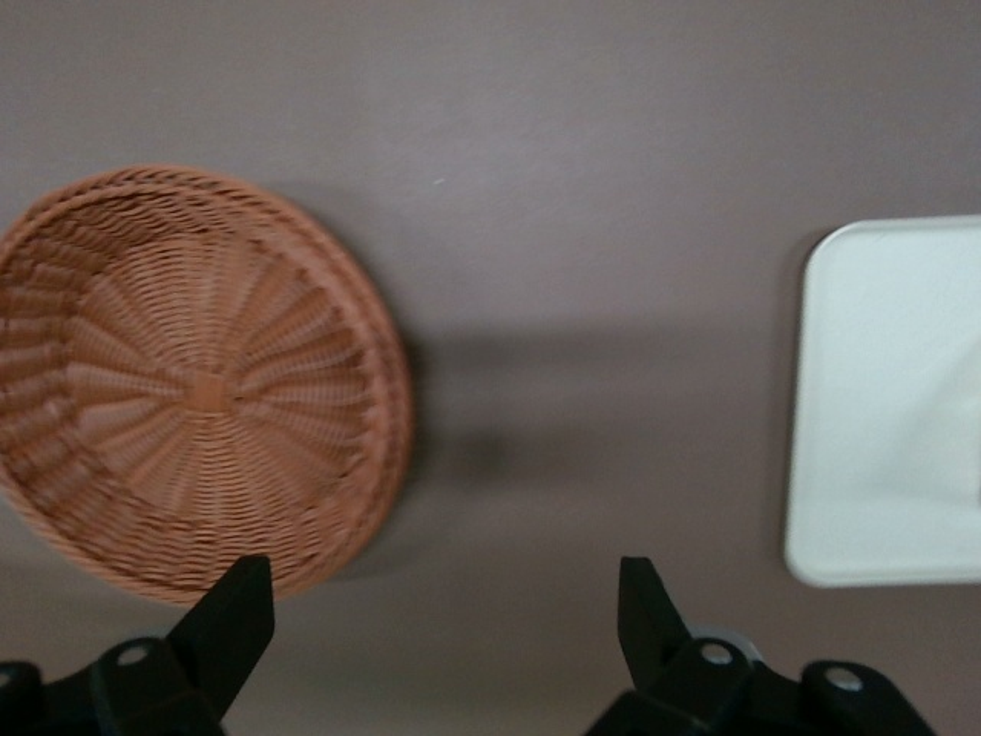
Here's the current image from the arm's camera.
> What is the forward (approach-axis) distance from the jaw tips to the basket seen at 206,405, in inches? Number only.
10.4
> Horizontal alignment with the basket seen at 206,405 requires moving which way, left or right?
left
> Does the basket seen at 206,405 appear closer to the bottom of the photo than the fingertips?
no
